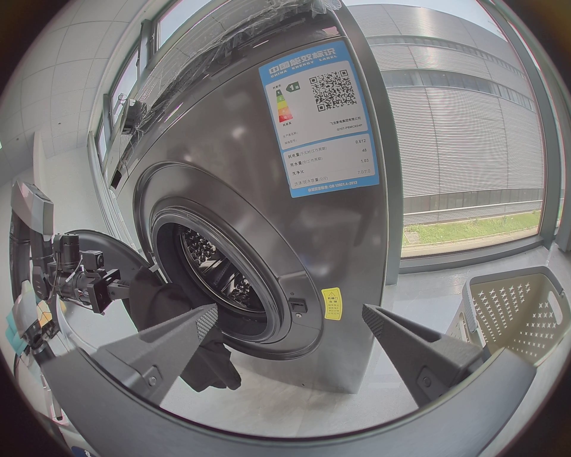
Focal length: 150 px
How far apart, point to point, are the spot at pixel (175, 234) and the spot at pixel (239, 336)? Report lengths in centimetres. 28.4
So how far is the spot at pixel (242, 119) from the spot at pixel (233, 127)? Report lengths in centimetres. 1.1
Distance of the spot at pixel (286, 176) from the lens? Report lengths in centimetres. 11.6
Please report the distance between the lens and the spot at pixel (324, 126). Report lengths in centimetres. 9.2
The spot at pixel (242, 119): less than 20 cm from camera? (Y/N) Y.
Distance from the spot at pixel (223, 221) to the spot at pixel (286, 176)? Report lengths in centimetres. 9.8
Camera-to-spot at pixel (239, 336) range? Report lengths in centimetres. 31.0
